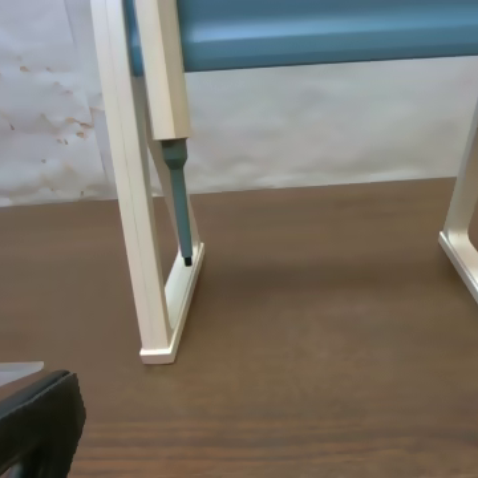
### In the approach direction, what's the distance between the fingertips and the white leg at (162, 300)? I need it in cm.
20.1 centimeters.

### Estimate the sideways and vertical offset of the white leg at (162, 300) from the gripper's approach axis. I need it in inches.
Left 3.8 inches, down 5.0 inches.

